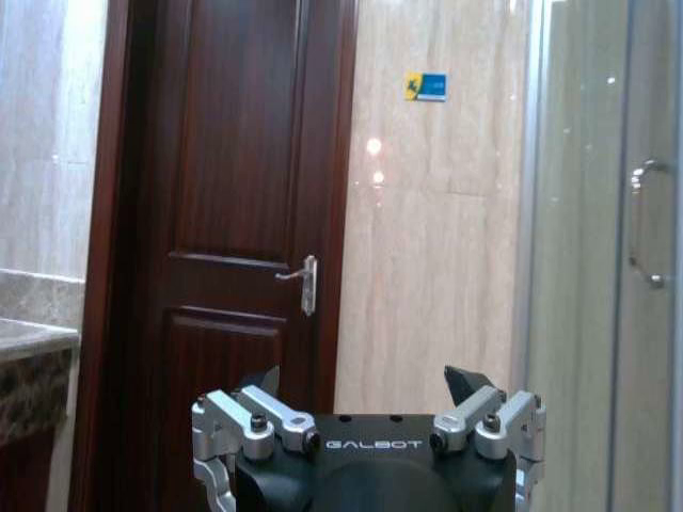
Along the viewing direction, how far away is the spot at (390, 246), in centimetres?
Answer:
106.5 cm
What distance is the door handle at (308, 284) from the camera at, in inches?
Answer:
46.1 in
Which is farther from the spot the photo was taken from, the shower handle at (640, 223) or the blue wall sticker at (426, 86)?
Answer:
the blue wall sticker
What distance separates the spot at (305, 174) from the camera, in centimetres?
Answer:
119.5 cm
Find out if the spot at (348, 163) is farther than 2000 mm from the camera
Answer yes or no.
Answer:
no
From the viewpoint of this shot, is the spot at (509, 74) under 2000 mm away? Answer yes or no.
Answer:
yes
